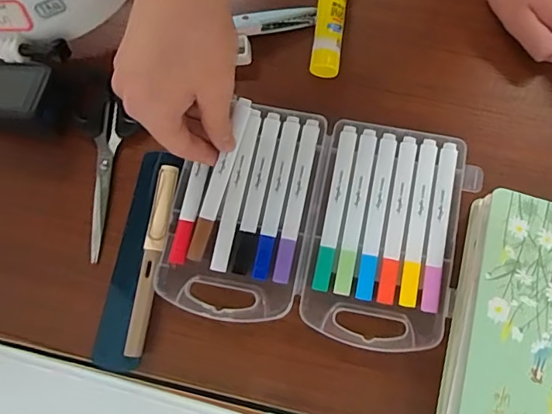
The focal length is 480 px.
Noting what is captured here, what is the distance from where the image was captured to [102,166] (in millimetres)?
398

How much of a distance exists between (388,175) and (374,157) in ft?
0.058

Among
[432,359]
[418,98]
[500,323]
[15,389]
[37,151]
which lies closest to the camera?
[500,323]

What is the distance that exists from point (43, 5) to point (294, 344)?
0.312m

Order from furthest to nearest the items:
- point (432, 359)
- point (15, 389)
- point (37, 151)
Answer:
point (15, 389)
point (37, 151)
point (432, 359)

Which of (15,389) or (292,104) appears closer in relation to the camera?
(292,104)

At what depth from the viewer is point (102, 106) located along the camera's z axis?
15.88 inches

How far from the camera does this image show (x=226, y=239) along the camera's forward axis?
14.47 inches

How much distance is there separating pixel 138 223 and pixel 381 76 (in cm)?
22.9

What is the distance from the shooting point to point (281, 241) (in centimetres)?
36.2

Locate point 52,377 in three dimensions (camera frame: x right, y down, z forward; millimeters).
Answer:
(-338, 260, 804)

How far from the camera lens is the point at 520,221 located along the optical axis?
1.011ft

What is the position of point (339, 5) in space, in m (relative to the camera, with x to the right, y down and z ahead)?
(0.052, -0.165, 0.379)

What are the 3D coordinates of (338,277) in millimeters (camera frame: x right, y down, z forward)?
(47, 51, 351)

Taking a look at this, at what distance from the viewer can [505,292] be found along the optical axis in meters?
0.301

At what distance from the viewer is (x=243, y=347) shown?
14.25 inches

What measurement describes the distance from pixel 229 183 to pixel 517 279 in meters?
0.215

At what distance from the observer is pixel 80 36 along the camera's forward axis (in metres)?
0.397

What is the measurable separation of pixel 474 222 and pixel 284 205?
0.144 meters

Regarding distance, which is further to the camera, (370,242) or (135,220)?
(135,220)

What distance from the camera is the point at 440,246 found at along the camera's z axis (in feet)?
1.122

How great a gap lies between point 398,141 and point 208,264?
0.170 meters

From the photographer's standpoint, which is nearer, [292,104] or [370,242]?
[370,242]
